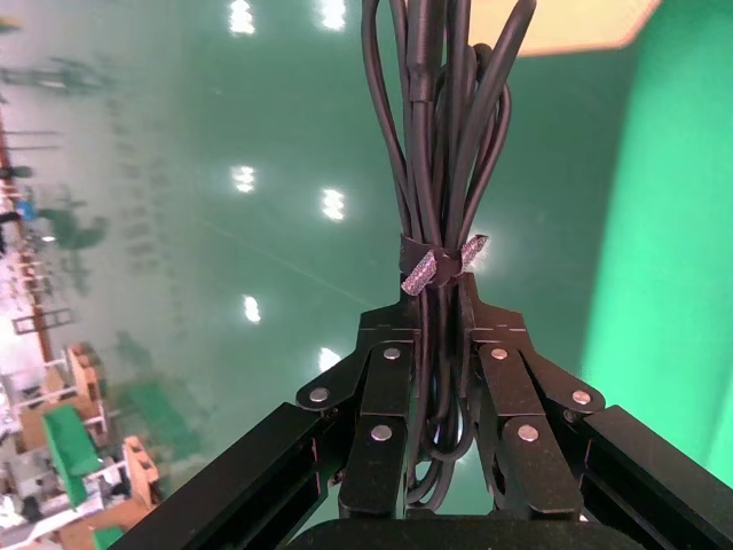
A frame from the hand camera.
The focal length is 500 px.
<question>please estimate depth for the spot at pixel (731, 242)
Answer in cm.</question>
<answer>33.3 cm.</answer>
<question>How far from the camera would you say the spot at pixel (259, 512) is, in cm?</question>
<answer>8.9 cm.</answer>
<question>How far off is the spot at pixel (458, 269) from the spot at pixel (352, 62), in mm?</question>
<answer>493 mm.</answer>
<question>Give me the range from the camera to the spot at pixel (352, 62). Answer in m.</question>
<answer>0.573 m.</answer>
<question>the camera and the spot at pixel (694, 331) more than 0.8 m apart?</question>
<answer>No.</answer>
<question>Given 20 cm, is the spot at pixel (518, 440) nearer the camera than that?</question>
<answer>Yes.</answer>
